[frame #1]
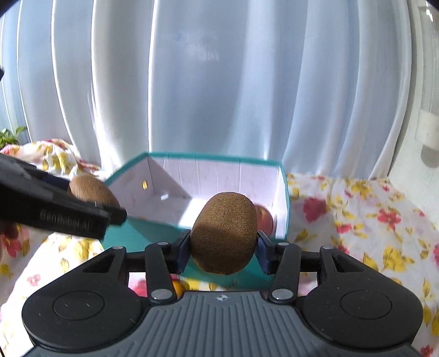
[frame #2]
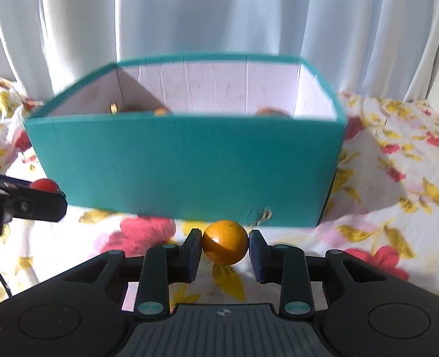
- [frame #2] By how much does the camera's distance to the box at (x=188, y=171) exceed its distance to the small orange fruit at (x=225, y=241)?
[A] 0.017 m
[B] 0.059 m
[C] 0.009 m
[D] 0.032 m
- B
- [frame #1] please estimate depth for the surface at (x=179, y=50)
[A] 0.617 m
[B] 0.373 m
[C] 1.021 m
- B
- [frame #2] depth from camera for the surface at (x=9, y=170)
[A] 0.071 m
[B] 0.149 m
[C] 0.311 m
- C
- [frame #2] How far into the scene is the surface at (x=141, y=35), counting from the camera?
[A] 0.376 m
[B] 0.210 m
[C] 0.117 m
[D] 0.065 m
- A
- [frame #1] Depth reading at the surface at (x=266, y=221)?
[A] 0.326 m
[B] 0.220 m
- A
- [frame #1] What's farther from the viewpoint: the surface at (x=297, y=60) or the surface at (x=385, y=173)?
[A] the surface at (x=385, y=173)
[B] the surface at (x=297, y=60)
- A
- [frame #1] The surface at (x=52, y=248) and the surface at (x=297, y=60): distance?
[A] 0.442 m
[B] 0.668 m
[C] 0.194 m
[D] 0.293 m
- B
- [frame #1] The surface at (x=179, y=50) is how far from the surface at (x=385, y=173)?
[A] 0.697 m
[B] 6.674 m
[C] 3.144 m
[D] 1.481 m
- A
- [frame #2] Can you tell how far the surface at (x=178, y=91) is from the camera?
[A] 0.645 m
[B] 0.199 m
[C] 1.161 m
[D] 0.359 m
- D
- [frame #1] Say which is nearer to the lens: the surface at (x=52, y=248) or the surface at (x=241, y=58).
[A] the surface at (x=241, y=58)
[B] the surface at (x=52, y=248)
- B
